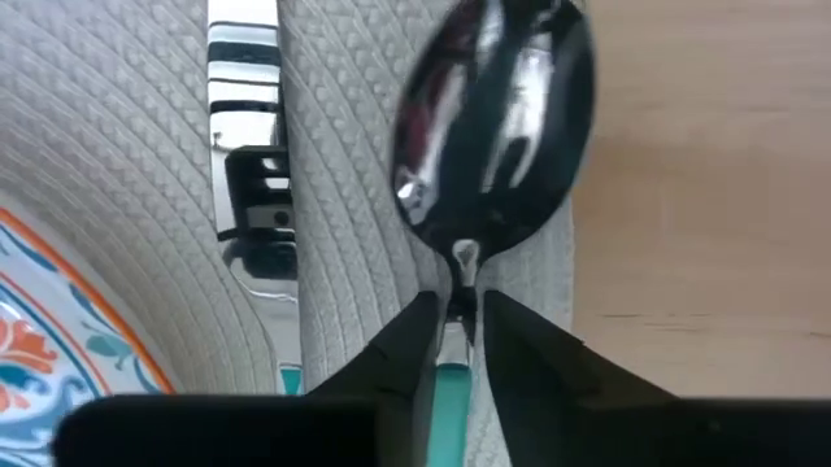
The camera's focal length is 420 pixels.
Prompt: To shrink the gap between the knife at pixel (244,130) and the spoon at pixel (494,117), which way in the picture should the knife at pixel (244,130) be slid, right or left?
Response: right

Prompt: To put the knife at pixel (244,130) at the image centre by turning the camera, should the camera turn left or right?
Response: left

